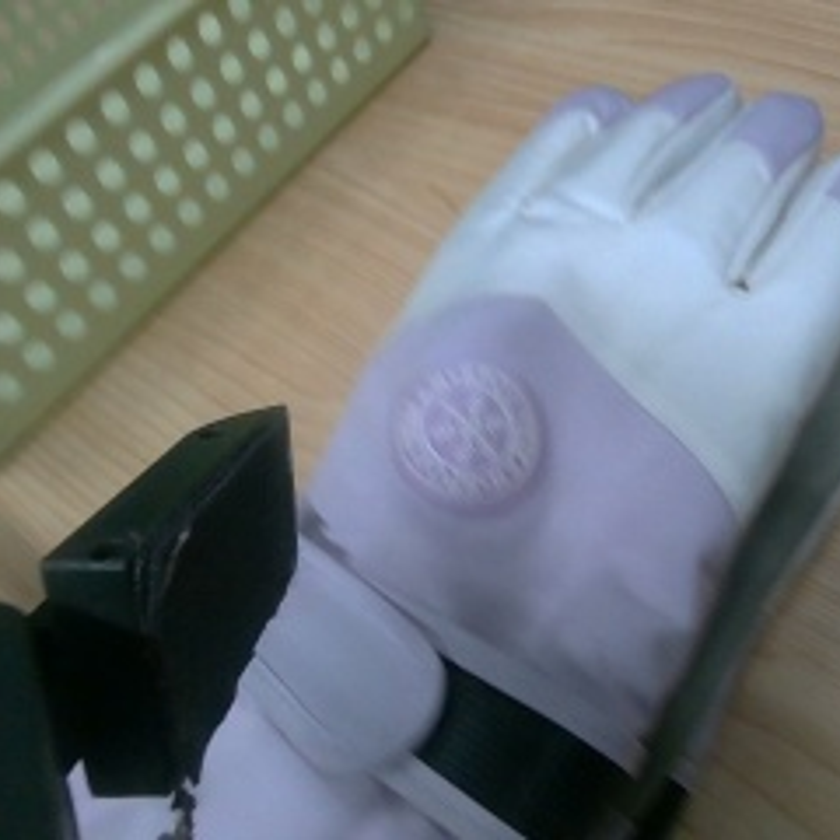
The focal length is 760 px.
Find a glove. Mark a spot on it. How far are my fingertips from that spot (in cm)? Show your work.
Where the fingertips would meet: pixel (569, 463), depth ≈ 11.2 cm
Glove: pixel (596, 376), depth ≈ 15.1 cm
Ahead = object depth - fingertip depth = 15.1 - 11.2 = 3.9 cm
Right of the fingertips ≈ 0.8 cm
Down from the fingertips ≈ -1.5 cm
Straight-line distance = √(ahead² + right² + down²) = √(3.9² + 0.8² + (-1.5)²) = 4.3 cm
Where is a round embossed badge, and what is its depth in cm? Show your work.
Pixel: (467, 414)
Opposite edges: (397, 435), (540, 435)
Size in the image = 540 - 397 = 143 px
Real size ≈ 2.7 cm
Distance = focal length × real size / size in the image = 760 × 2.7 / 143 = 14.3 cm
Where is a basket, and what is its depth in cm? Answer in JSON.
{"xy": [29, 148], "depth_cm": 23.0}
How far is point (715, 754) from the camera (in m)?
0.17
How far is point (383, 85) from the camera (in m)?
0.34
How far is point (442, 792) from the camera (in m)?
0.12
